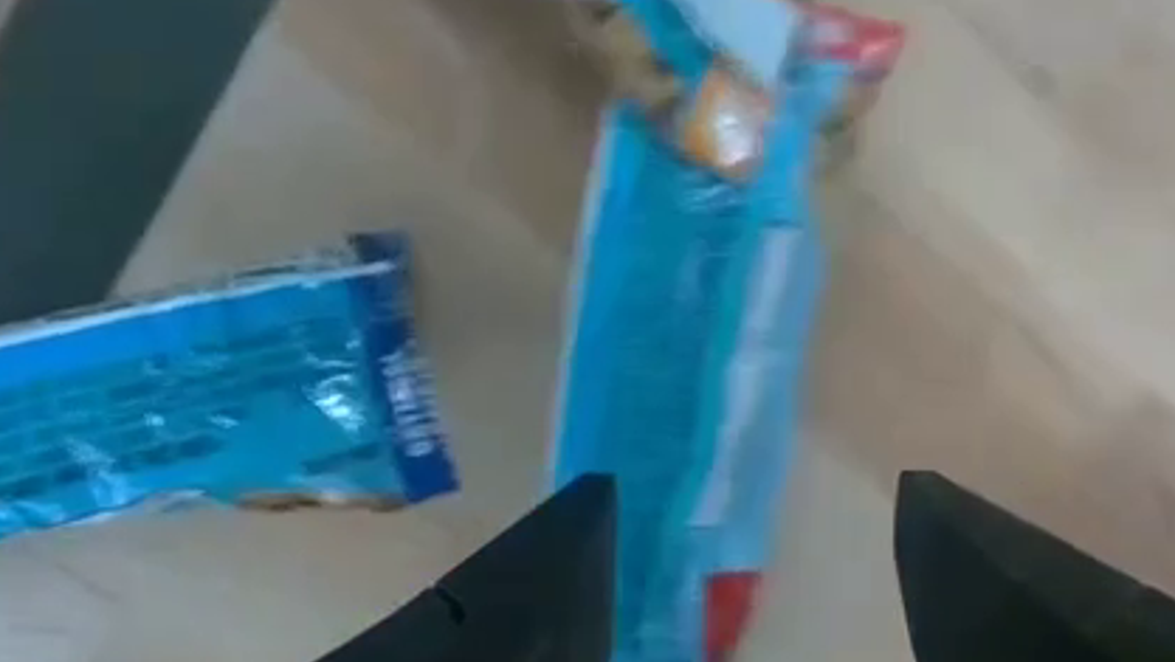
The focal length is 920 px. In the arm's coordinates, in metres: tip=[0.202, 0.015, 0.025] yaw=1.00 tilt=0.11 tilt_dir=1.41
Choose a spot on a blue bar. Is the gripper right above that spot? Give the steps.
Blue bar: pixel (663, 516)
Going straight down, the gripper lands at: (730, 430)
Gap right in the picture ≈ -0.009 m
Gap up in the picture ≈ -0.013 m
Picture right, in the arm's axes = (cos(yaw), sin(yaw)) = (cos(1.00), sin(1.00)) = (0.540, 0.841)
Picture up, in the arm's axes = (-sin(yaw), cos(yaw)) = (-0.841, 0.540)
Move = gap right × picture right + gap up × picture up = -0.009 × (0.540, 0.841) + (-0.013) × (-0.841, 0.540) = (0.006, -0.015) m
New position = tip + move = (0.202, 0.015) + (0.006, -0.015) = (0.208, 0.000) m
Distance to move = √(0.006² + (-0.015)²) = 0.016 m
Lined up (within 0.02 m)? 0.016 < 0.02, so yes
